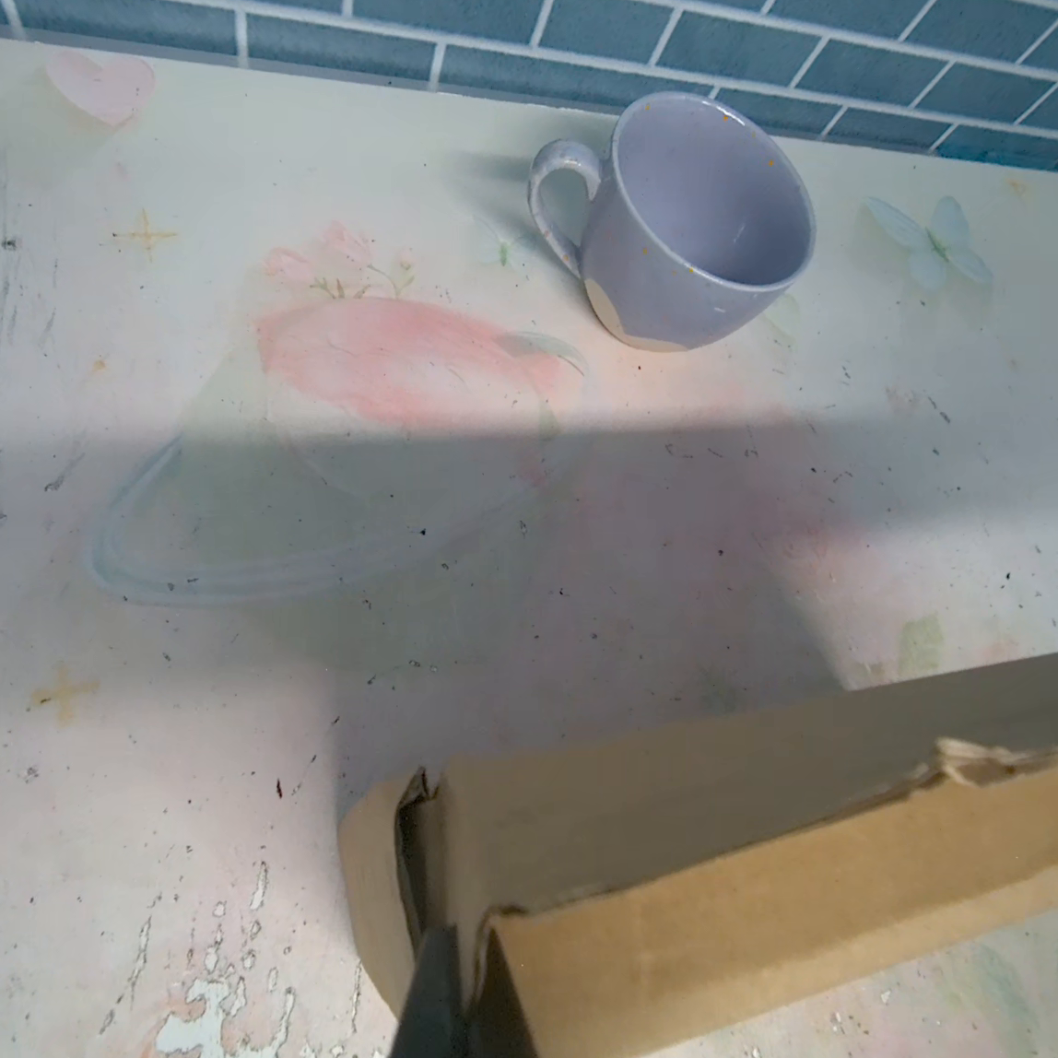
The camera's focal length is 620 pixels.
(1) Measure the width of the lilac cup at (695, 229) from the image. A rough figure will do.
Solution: 12cm
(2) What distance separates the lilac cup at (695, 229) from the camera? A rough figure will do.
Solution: 37cm
